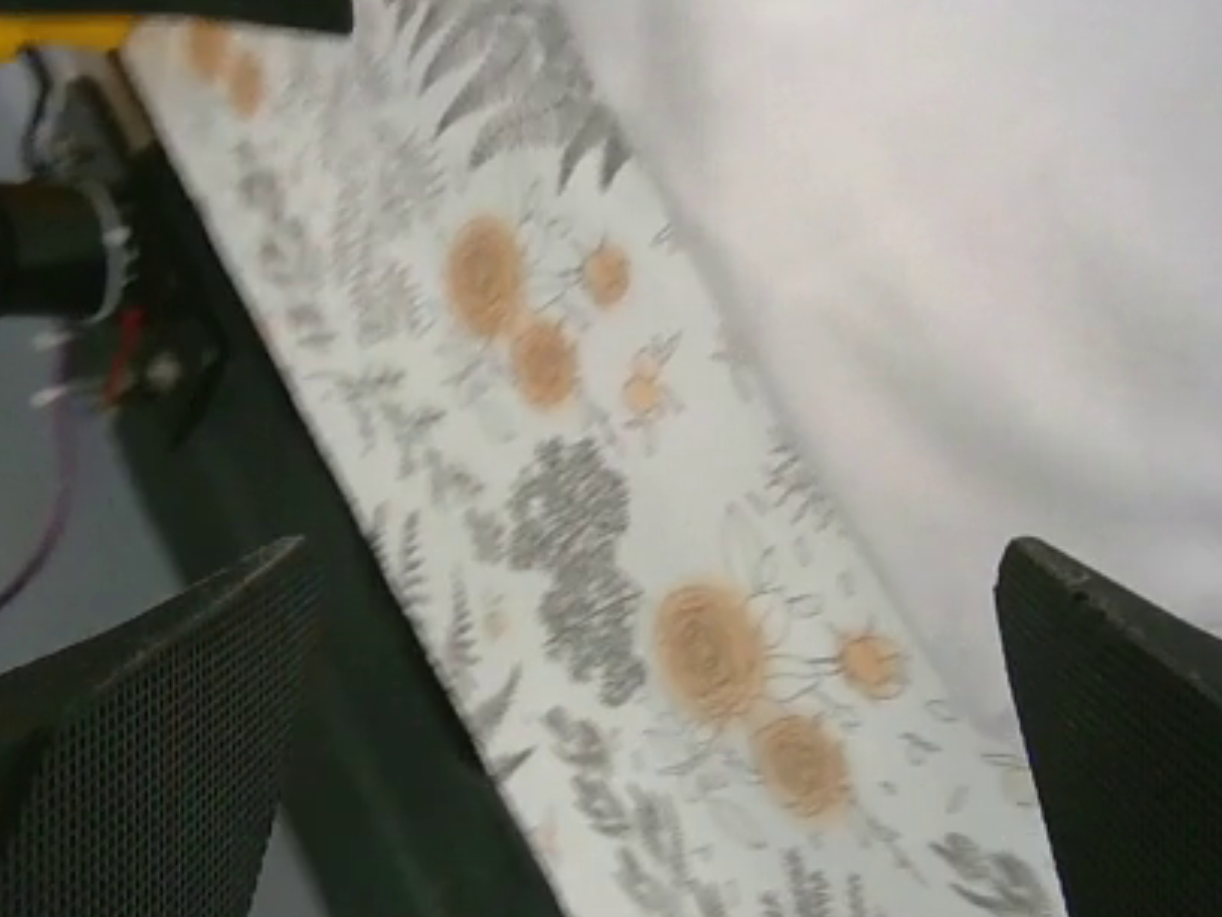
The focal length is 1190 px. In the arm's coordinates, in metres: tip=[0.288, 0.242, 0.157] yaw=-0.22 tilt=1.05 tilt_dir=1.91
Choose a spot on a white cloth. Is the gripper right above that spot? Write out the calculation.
White cloth: pixel (1111, 67)
Spot straight below the gripper: (1128, 480)
Offset right in the picture ≈ -0.005 m
Offset up in the picture ≈ 0.090 m
Picture right, in the arm's axes = (cos(yaw), sin(yaw)) = (cos(-0.22), sin(-0.22)) = (0.976, -0.218)
Picture up, in the arm's axes = (-sin(yaw), cos(yaw)) = (0.218, 0.976)
Move = offset right × picture right + offset up × picture up = -0.005 × (0.976, -0.218) + 0.090 × (0.218, 0.976) = (0.015, 0.089) m
New position = tip + move = (0.288, 0.242) + (0.015, 0.089) = (0.303, 0.331) m
Length of the move = √(0.015² + 0.089²) = 0.090 m
Lined up (within 0.02 m)? 0.090 ≥ 0.02, so no
